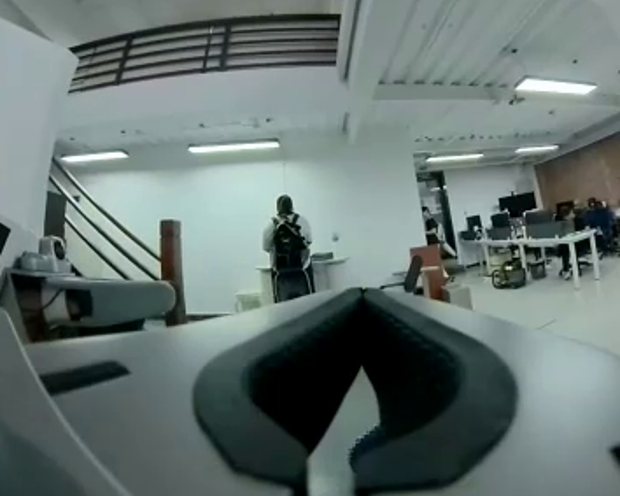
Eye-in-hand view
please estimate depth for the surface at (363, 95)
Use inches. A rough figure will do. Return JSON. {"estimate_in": 88}
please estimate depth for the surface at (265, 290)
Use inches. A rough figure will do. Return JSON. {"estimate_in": 136}
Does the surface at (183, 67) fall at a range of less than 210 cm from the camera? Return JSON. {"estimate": false}
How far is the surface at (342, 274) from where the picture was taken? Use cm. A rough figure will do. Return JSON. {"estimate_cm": 372}
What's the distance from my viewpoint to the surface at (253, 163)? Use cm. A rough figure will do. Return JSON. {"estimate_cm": 376}
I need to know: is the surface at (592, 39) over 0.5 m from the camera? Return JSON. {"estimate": true}
